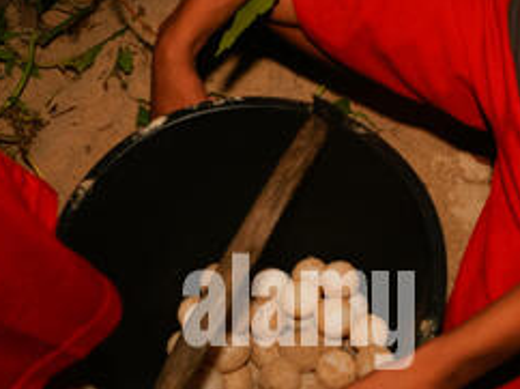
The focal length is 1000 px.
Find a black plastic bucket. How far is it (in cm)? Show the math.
Pixel: (196, 224)
Endpoints: (89, 362), (390, 147)
Size in the image = sqrt((390 - 89)^2 + (362 - 147)^2) = 370 px
Actual size: about 34.5 cm
Depth = focal length * actual size / size in the image = 1000 * 34.5 / 370 = 93.2 cm
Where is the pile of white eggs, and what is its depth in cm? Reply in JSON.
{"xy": [284, 353], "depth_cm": 97.8}
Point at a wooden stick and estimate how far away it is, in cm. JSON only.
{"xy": [239, 243], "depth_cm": 86.7}
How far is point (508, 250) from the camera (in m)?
0.886
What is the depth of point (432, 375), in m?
0.764
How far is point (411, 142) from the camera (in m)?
1.162
